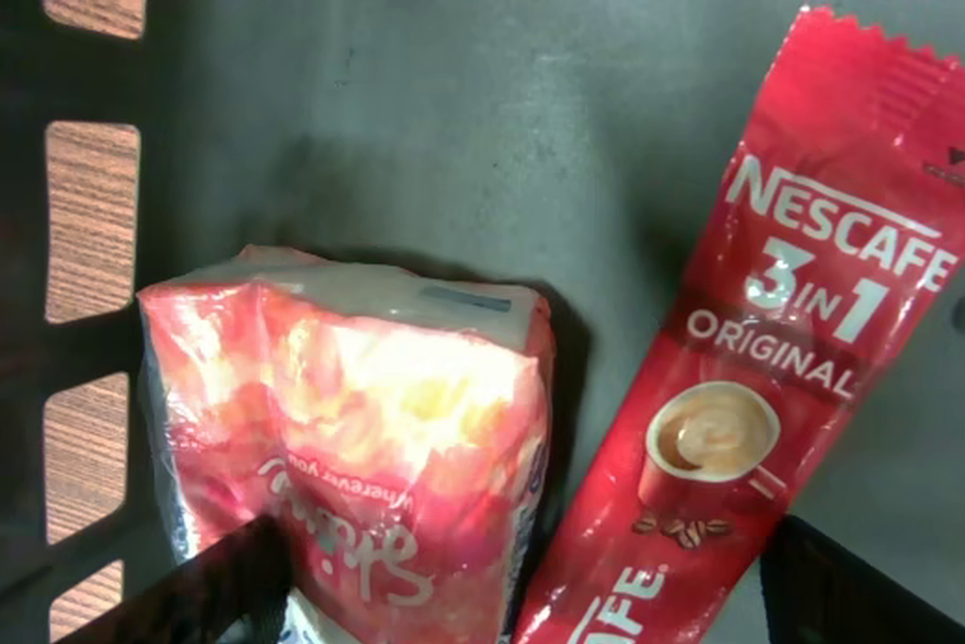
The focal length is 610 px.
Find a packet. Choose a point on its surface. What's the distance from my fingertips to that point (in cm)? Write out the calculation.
Where the fingertips would meet: pixel (524, 550), depth ≈ 9.5 cm
Packet: pixel (348, 378), depth ≈ 8.0 cm
Forward = object depth - fingertip depth = 8.0 - 9.5 = -1.5 cm
Right of the fingertips ≈ -2.3 cm
Down from the fingertips ≈ -2.8 cm
Straight-line distance = sqrt(forward^2 + right^2 + down^2) = sqrt((-1.5)^2 + (-2.3)^2 + (-2.8)^2) = 3.9 cm
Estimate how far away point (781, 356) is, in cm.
8.4
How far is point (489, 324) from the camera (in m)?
0.081
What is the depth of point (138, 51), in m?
0.090
